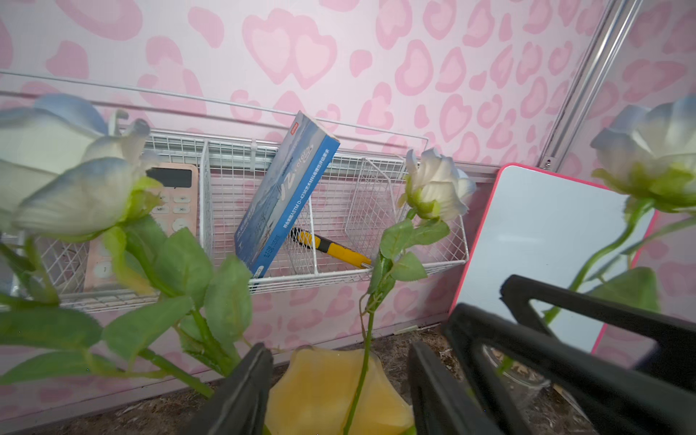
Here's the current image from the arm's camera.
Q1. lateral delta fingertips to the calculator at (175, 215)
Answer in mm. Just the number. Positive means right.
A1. -173

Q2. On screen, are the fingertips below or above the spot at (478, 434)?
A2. above

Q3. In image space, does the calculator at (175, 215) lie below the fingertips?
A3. no

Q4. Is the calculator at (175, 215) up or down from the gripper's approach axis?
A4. down

